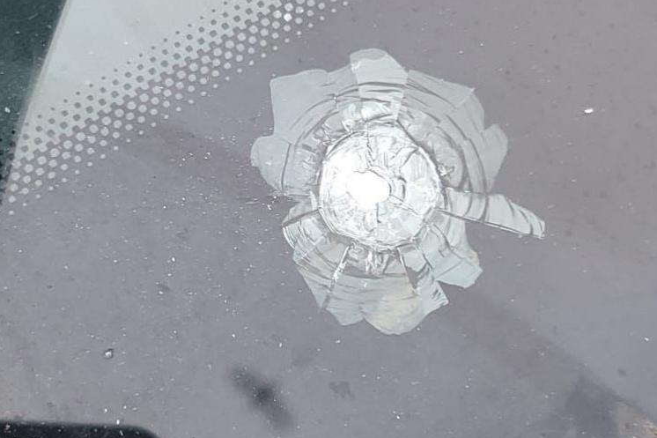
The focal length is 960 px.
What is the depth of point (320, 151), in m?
0.123
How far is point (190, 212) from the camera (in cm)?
12.0
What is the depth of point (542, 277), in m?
0.121
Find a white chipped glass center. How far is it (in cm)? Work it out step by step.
Pixel: (378, 187)
Endpoints: (377, 248), (380, 123)
Span in pixels = √((380 − 377)² + (248 − 123)²) = 125 px
Real span ≈ 1.6 cm
Distance from the camera = focal length × real span / span in pixels = 960 × 1.6 / 125 = 12.3 cm
